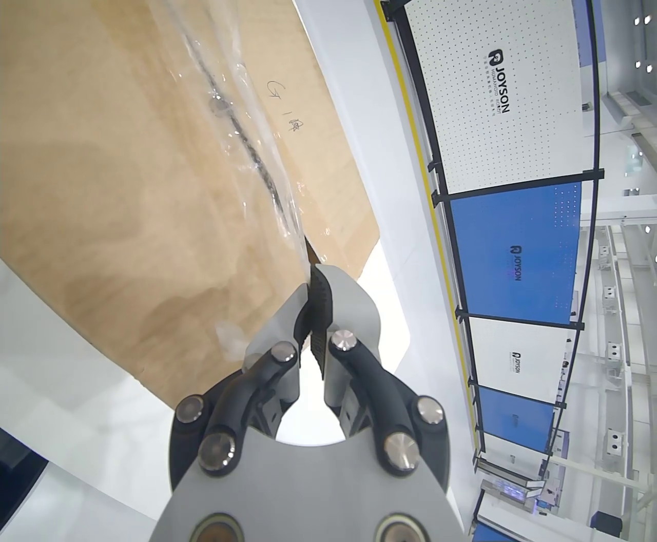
The surface at (94, 286) is how far from the camera, in inches? No need to be exact. Tell me briefly.

The range from the camera to the surface at (94, 286) is 4 inches.

The surface at (544, 499) is how far from the camera, in inches? No need to be exact. Tell me briefly.

The range from the camera to the surface at (544, 499) is 140 inches.

The surface at (114, 78) is how far from the camera, in inches? No need to be exact. Tell me briefly.

The range from the camera to the surface at (114, 78) is 4 inches.

The surface at (416, 204) is how far from the camera, in inches? No need to be exact. Tell me briefly.

The range from the camera to the surface at (416, 204) is 83 inches.

The surface at (271, 4) is how far from the camera, in inches? No need to be exact. Tell me briefly.

The range from the camera to the surface at (271, 4) is 6 inches.

